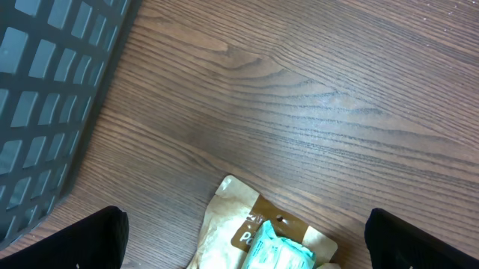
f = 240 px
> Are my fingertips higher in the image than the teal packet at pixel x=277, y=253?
yes
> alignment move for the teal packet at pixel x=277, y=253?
right 0.037 m / down 0.146 m
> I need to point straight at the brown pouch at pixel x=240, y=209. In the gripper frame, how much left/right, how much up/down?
left 0.001 m / down 0.117 m
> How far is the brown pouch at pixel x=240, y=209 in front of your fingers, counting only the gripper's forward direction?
approx. 0.131 m
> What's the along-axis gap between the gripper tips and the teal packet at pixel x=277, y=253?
approx. 0.099 m
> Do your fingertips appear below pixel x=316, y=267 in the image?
no
